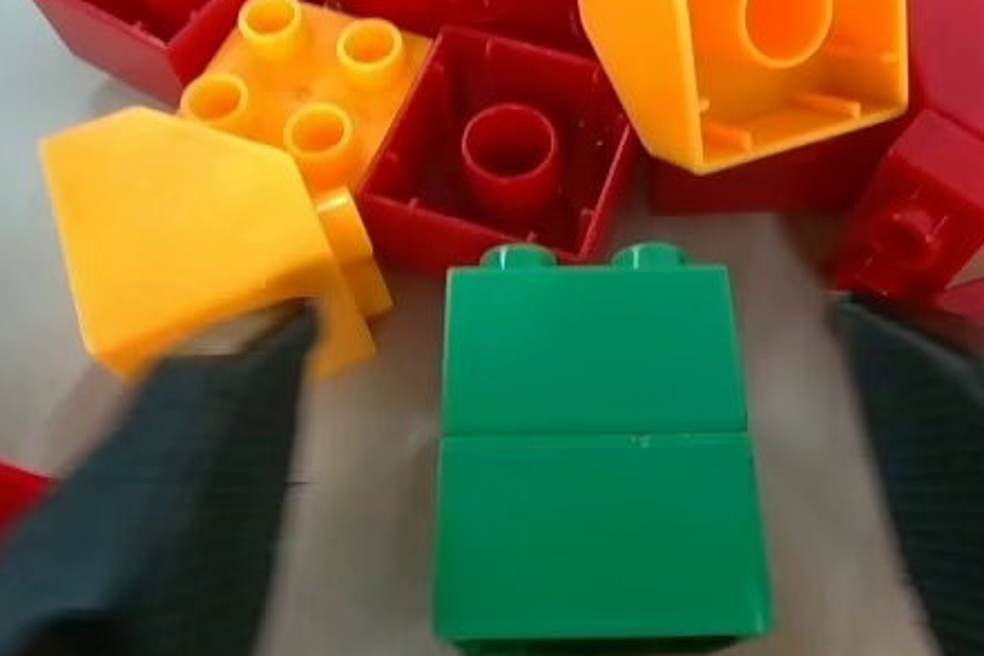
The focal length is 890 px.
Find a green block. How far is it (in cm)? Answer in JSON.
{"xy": [579, 543], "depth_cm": 8.7}
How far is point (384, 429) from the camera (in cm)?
11.7
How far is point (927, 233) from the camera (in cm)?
10.4
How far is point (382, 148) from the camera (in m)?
0.115
